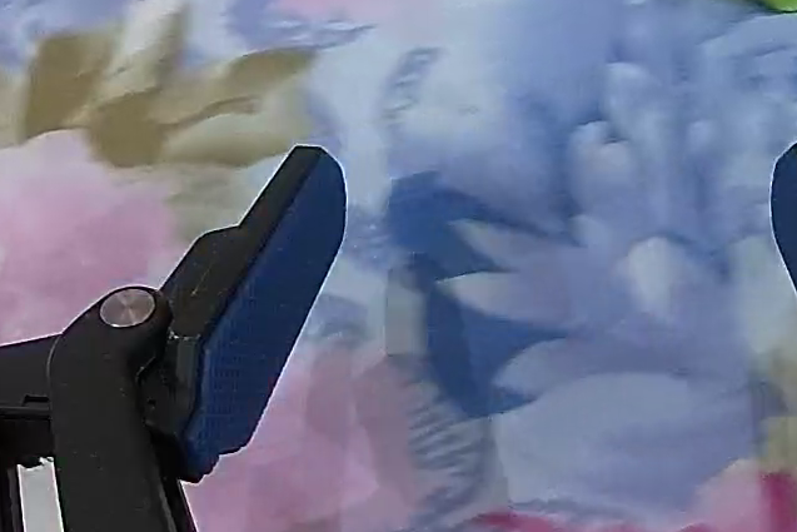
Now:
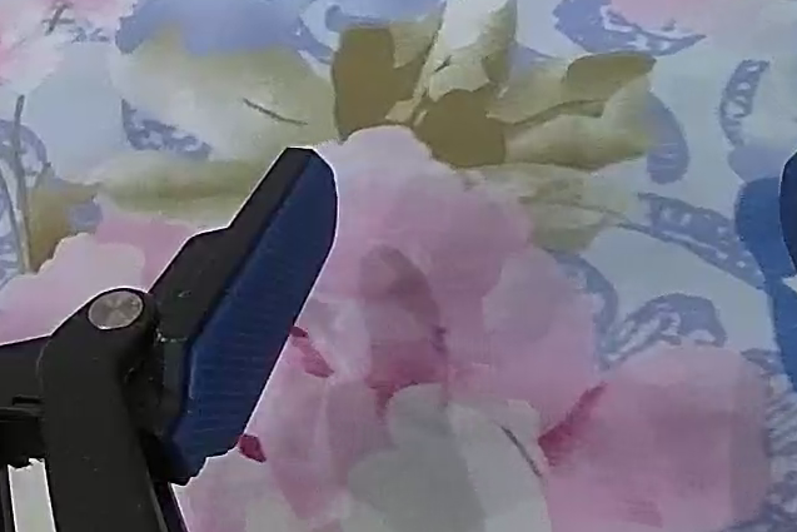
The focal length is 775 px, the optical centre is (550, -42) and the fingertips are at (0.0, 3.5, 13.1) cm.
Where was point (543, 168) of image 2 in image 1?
[195, 166]
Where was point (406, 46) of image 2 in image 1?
[90, 53]
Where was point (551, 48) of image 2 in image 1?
[217, 47]
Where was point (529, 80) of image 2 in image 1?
[193, 80]
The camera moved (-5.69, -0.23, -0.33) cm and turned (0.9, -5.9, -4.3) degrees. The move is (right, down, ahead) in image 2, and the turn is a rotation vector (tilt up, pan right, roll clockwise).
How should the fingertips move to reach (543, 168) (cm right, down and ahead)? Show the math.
Same point in image 1: (195, 166)
Lens distortion: too large to triangulate
Depth by eye ≈ 14.6 cm
Right of the camera = (x − centre x) × depth ÷ focal length = (543 − 550) × 14.6 ÷ 775 = -0.1 cm
Down from the camera = (y − centre y) × depth ÷ focal length = (168 − (-42)) × 14.6 ÷ 775 = 4.0 cm
From the fingertips = (right, down, depth) − fingertips = (-0.1, 4.0, 14.6) − (0.0, 3.5, 13.1) = (-0.1, 0.5, 1.5) cm
Between the fingers? maybe
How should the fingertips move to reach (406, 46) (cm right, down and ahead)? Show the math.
Same point in image 1: (90, 53)
Lens distortion: too large to triangulate
Depth by eye ≈ 16.1 cm
Right of the camera = (x − centre x) × depth ÷ focal length = (406 − 550) × 16.1 ÷ 775 = -3.0 cm
Down from the camera = (y − centre y) × depth ÷ focal length = (46 − (-42)) × 16.1 ÷ 775 = 1.8 cm
From the fingertips = (right, down, depth) − fingertips = (-3.0, 1.8, 16.1) − (0.0, 3.5, 13.1) = (-3.0, -1.7, 3.0) cm
Between the fingers? no
